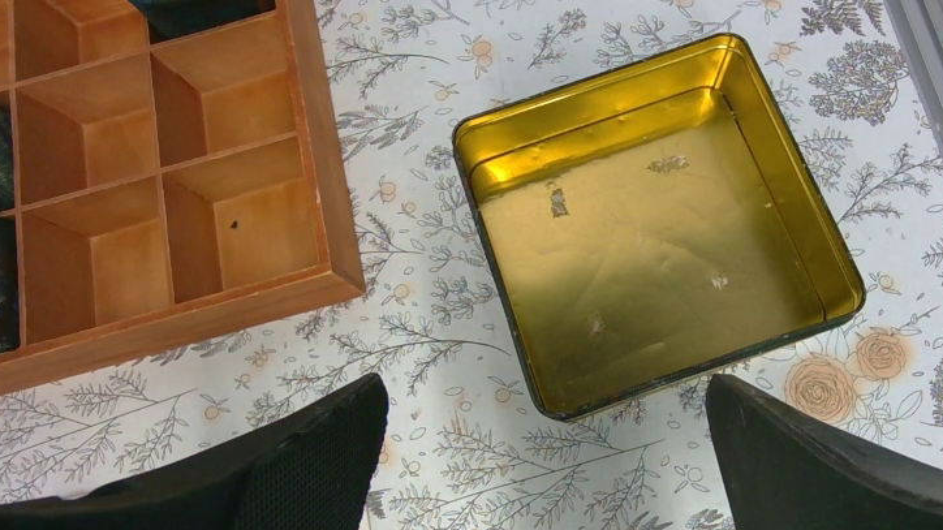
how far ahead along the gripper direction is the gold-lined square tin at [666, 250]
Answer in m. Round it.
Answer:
0.16 metres ahead.
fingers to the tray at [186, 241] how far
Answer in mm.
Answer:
Something like 280 millimetres.
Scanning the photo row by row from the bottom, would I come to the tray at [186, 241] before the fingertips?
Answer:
No.
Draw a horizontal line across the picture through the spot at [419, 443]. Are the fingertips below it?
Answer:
No.
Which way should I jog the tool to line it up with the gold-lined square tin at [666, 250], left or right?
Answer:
It's right for the gold-lined square tin at [666, 250].
